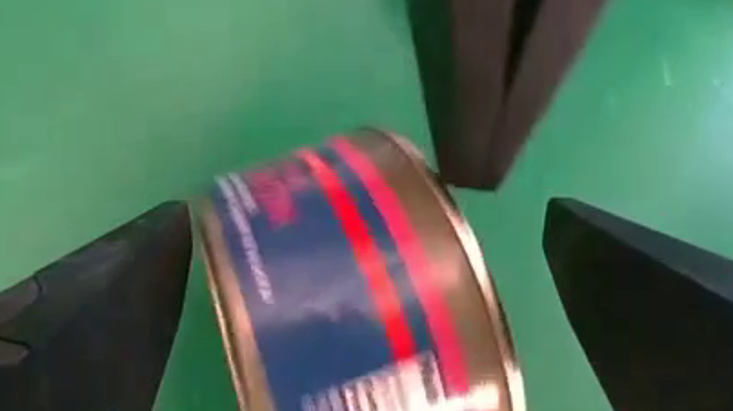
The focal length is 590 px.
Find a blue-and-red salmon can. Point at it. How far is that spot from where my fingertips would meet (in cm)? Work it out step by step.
Where the fingertips would meet: at (378, 222), depth ~ 10.9 cm
Blue-and-red salmon can: at (359, 311), depth ~ 8.9 cm
Ahead = object depth - fingertip depth = 8.9 - 10.9 = -2.0 cm
Right of the fingertips ~ -0.5 cm
Down from the fingertips ~ 1.0 cm
Distance = sqrt(ahead**2 + right**2 + down**2) = sqrt((-2.0)**2 + (-0.5)**2 + 1.0**2) = 2.3 cm
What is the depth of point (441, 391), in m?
0.088
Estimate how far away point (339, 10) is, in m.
0.239
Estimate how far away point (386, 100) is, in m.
0.222
